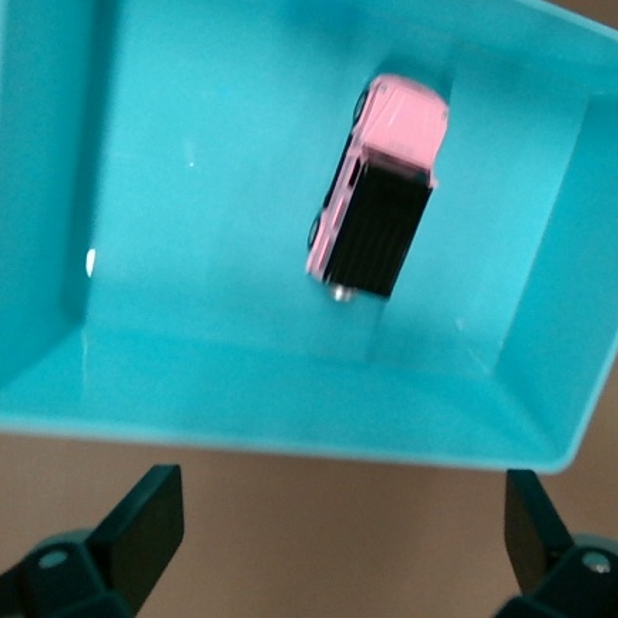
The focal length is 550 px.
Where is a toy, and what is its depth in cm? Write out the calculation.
Location: (378, 195)
Endpoints: (335, 175), (426, 208)
Apparent span = √((426 - 335)² + (208 - 175)²) = 97 px
Real span ≈ 5.6 cm
Distance from the camera = focal length · real span / apparent span = 550 · 5.6 / 97 = 31.8 cm
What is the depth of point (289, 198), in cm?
33.5
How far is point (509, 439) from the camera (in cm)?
35.3
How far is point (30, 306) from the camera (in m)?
0.279
